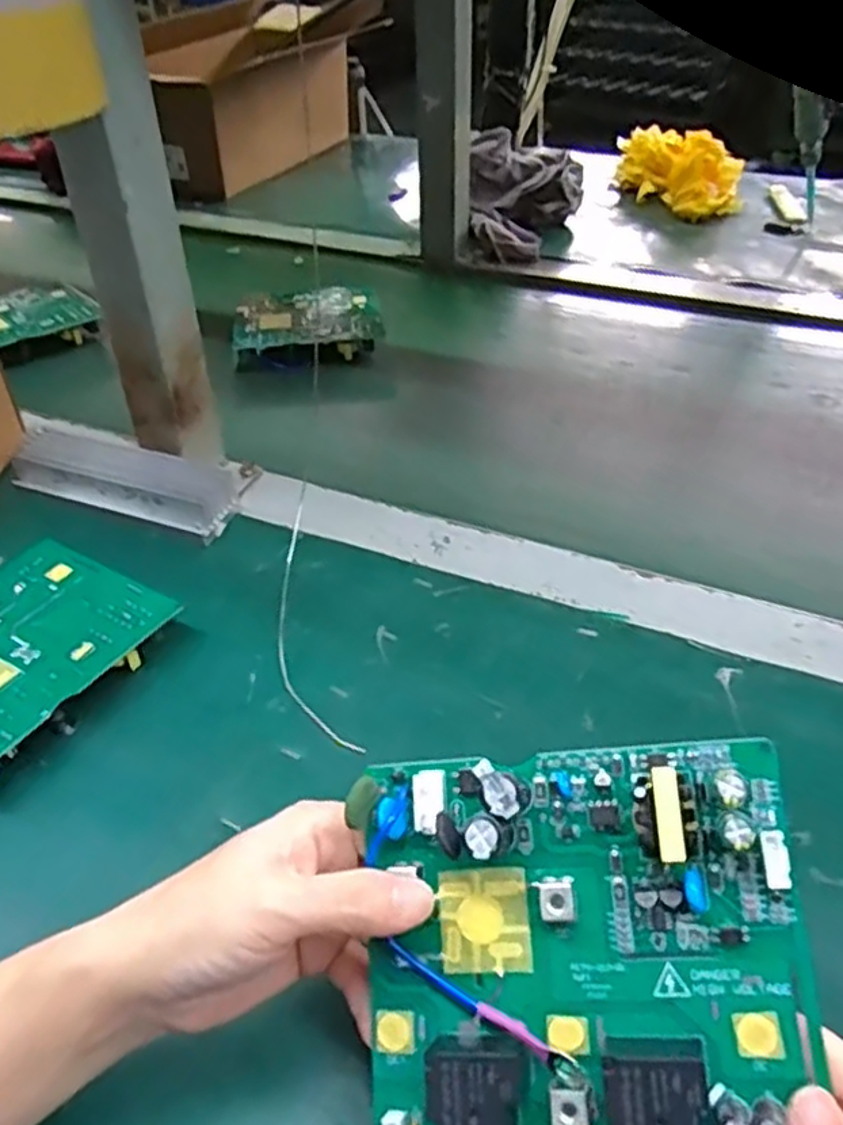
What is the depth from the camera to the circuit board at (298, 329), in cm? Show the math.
Edge pixels: (231, 335), (383, 323)
Physical size across the line of sight: about 13.7 cm
Size in the image = sqrt((383 - 231)^2 + (335 - 323)^2) = 152 px
Focal length: about 830 px
Distance = focal length * physical size / size in the image = 830 * 13.7 / 152 = 74.8 cm
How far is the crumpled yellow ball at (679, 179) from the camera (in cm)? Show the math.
Edge pixels: (613, 172), (743, 172)
Physical size across the line of sight: about 15.5 cm
Size in the image = 743 - 613 = 130 px
Distance = focal length * physical size / size in the image = 830 * 15.5 / 130 = 99.0 cm
